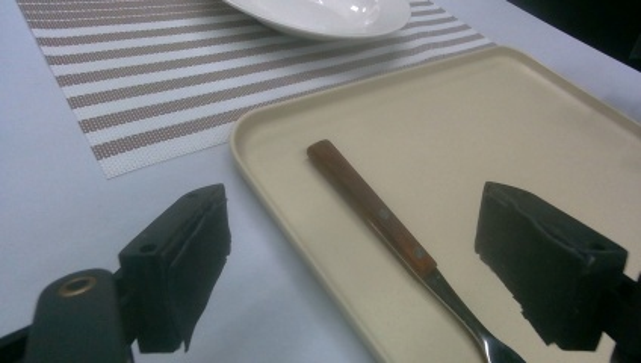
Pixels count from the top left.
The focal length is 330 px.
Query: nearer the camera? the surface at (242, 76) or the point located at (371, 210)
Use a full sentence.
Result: Depth-wise, of the surface at (242, 76) and the point located at (371, 210), the nearer is the point located at (371, 210).
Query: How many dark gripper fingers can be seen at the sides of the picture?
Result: There are two gripper fingers.
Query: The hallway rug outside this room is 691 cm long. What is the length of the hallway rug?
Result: 691 cm
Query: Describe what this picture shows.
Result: A utensil with a wooden handle and a metal shaft lies on a cream tray between dark gripper fingers, with a striped placemat and a white dish behind it.
